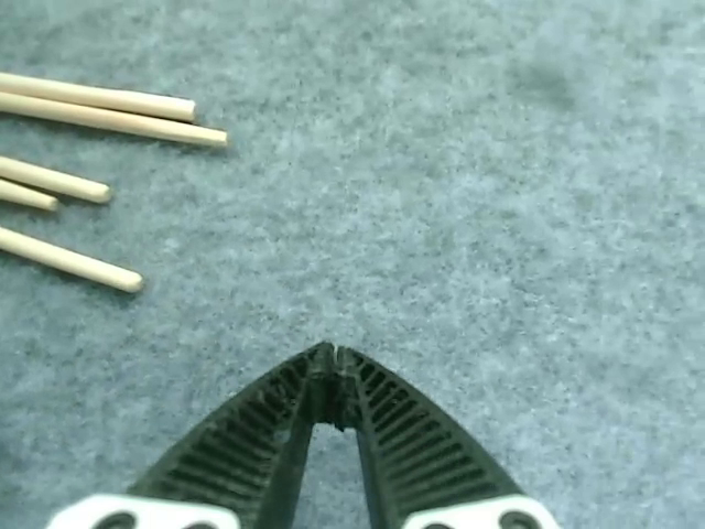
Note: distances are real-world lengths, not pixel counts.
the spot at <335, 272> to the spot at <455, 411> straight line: 52 millimetres
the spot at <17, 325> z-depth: 136 millimetres
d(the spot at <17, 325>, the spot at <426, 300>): 114 millimetres
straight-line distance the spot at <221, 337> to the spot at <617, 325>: 115 millimetres
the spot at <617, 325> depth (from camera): 147 millimetres
